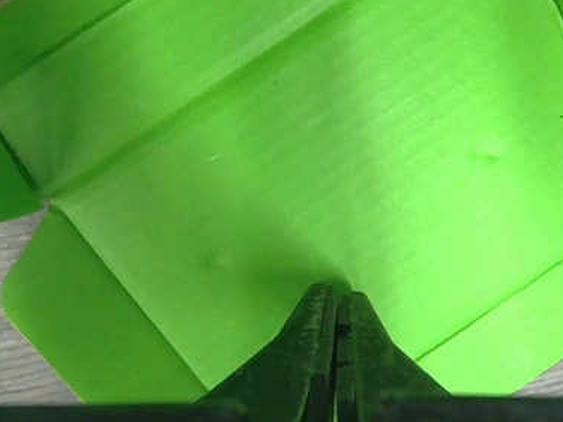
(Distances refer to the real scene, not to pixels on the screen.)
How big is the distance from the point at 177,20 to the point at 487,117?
0.070 metres

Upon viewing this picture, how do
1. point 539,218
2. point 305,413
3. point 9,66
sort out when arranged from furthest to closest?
point 539,218 → point 9,66 → point 305,413

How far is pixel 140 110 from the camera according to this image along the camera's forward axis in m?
0.137

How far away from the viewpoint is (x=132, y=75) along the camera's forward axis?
135 millimetres

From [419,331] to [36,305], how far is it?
8.4 cm

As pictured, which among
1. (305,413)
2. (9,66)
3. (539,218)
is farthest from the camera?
(539,218)

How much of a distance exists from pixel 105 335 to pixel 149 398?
0.017m

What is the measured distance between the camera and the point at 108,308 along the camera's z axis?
0.142 metres

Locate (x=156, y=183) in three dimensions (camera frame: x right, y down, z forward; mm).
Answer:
(-26, -6, 140)

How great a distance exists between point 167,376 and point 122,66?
67 millimetres

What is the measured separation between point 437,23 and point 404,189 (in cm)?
3.7

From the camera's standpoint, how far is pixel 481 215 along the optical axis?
0.148m

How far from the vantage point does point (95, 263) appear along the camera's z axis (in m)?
0.142

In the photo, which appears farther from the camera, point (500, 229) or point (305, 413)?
point (500, 229)

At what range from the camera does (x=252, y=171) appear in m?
0.142

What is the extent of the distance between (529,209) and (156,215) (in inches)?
3.34

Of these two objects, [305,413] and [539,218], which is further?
[539,218]

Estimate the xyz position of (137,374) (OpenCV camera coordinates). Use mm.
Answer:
(-31, 36, 143)

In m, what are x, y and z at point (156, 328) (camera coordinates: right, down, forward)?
(-0.027, 0.026, 0.147)

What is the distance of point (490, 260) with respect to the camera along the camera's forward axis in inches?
5.91

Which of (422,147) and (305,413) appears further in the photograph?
(422,147)

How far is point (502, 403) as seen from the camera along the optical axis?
0.108 ft

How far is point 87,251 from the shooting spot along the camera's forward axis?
14.2 centimetres
